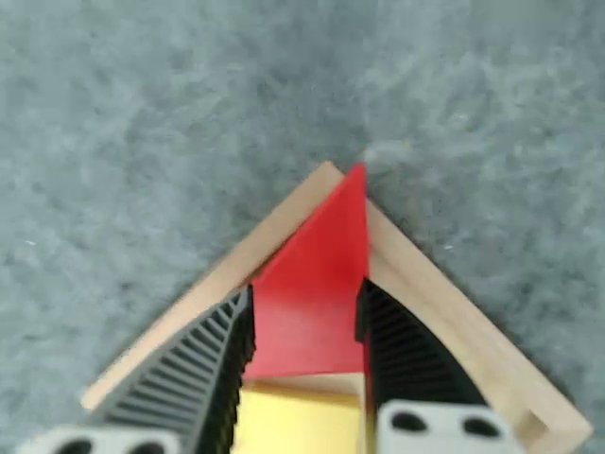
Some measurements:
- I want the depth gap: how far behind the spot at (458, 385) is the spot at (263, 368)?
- 49 mm
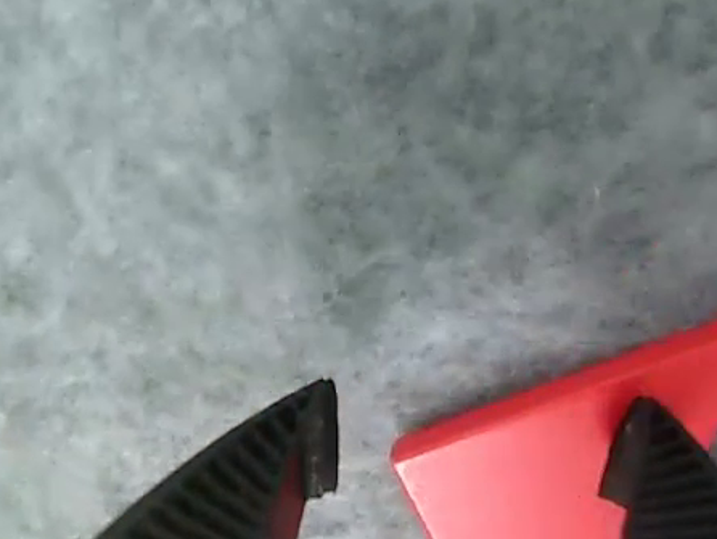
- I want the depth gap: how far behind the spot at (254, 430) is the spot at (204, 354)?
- 38 mm
